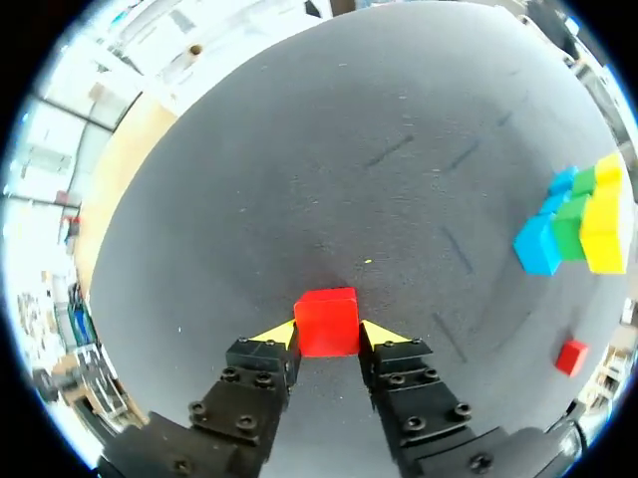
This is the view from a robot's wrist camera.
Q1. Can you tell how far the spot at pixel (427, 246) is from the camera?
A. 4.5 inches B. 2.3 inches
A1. A.

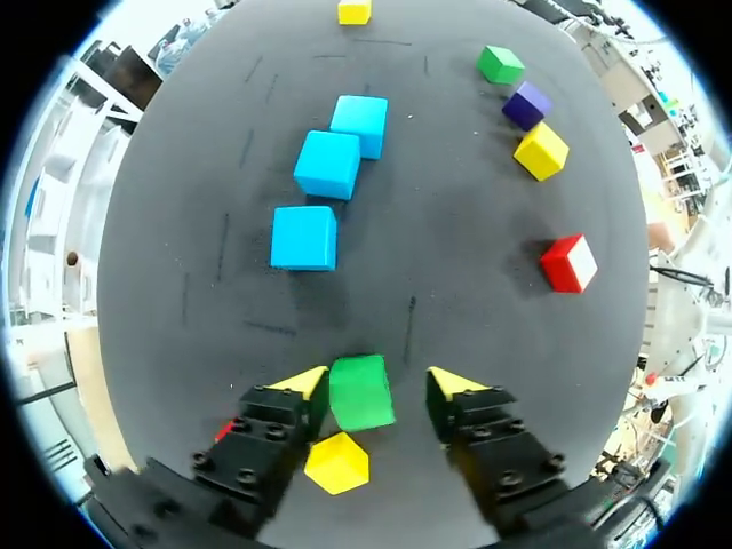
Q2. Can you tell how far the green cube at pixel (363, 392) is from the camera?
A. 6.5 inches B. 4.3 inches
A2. B.

